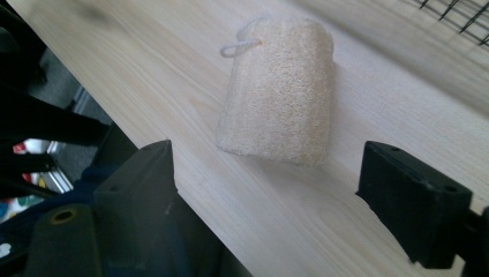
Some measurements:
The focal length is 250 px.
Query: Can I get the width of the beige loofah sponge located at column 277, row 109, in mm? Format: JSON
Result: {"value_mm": 54}
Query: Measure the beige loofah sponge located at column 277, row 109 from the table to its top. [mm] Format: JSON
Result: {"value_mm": 65}
